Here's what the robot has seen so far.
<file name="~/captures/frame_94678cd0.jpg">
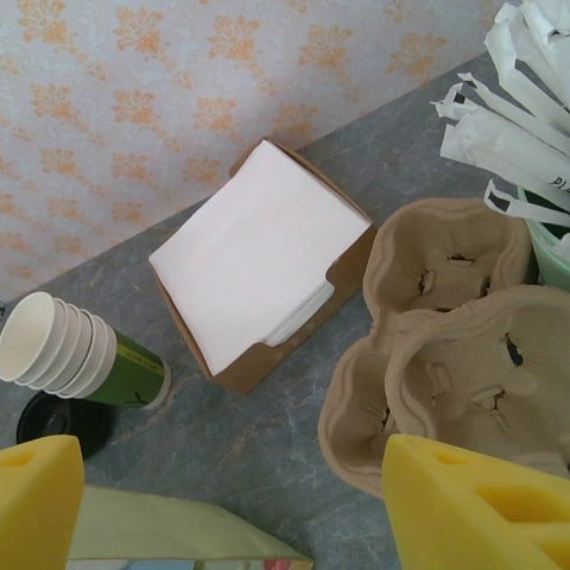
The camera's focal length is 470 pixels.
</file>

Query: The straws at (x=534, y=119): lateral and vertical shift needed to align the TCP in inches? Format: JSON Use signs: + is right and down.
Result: {"right_in": 5.8, "down_in": -1.8}
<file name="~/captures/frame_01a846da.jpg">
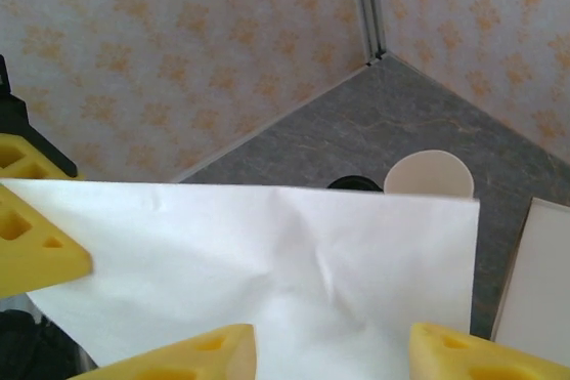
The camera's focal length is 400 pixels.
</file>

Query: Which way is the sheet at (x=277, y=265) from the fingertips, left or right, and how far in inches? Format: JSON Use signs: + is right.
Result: {"right_in": -0.7}
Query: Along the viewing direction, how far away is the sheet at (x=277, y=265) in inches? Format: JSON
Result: {"result_in": 5.1}
